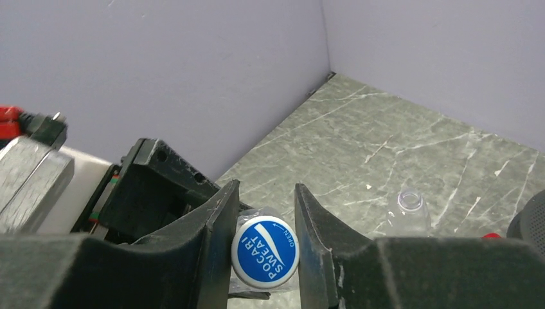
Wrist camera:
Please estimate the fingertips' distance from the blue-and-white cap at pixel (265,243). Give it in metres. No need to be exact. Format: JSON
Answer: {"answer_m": 0.04}
